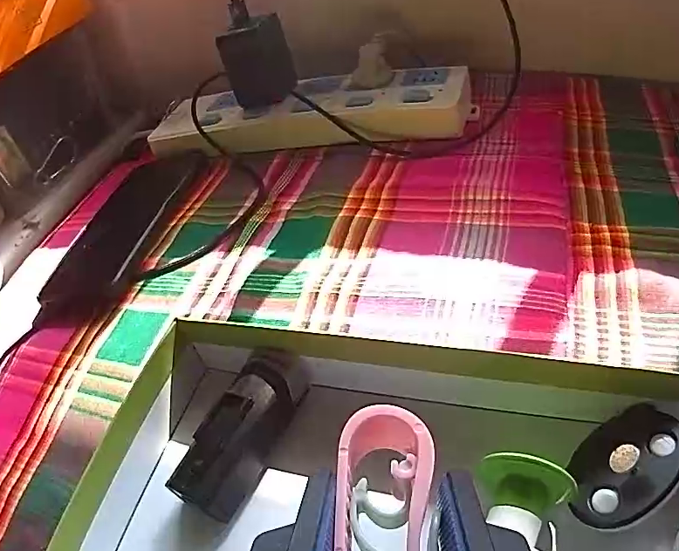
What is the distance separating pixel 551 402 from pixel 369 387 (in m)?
0.070

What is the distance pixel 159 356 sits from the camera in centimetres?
21.5

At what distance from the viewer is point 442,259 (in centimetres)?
26.4

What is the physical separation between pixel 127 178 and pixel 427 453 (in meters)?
0.380

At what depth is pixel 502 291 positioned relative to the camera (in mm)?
238

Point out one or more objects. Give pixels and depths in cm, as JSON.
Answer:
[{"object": "black oval remote", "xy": [632, 479], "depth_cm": 14.0}, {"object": "pink clip", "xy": [387, 421], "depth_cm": 12.2}, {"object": "power strip", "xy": [400, 118], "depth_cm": 35.2}, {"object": "plaid cloth", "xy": [648, 221], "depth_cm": 25.4}]

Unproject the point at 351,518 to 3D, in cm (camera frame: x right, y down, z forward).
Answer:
(0.2, 5.5, 11.4)

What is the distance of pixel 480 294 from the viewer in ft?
0.784

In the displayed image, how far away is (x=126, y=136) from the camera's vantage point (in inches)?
21.43

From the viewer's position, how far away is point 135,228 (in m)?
0.341

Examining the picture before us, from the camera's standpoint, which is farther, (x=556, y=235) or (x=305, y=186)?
(x=305, y=186)

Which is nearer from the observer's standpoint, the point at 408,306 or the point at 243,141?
the point at 408,306

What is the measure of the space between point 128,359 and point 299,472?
0.126 m

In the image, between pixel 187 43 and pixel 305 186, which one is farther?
pixel 187 43

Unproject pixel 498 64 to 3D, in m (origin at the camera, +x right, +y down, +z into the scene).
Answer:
(0.133, -0.186, 0.426)

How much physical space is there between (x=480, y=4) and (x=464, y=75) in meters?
0.087

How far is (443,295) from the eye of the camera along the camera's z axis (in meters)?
0.245

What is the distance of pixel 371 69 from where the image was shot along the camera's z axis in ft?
1.252
